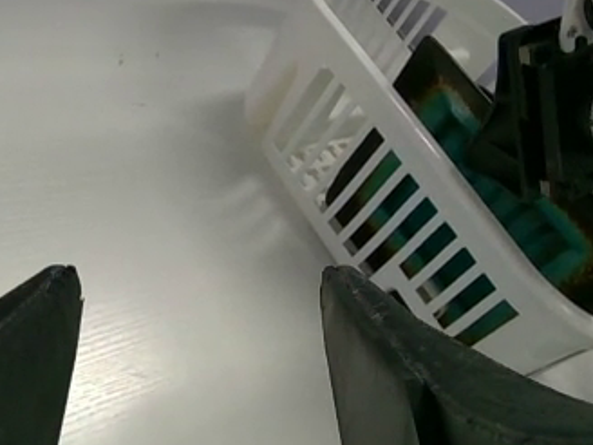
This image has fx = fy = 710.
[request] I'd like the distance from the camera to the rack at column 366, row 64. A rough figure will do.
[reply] Its depth is about 20 in.
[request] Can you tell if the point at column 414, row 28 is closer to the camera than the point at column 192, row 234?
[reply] no
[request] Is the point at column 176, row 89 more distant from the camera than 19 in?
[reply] yes
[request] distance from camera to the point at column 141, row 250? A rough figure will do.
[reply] The depth is 20 in.
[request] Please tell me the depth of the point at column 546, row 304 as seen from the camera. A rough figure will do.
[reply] Maybe 18 in.
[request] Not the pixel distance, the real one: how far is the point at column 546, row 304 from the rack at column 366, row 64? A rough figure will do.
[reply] I'd say 8 in.
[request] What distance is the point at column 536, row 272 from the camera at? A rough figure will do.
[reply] 18 in or so.
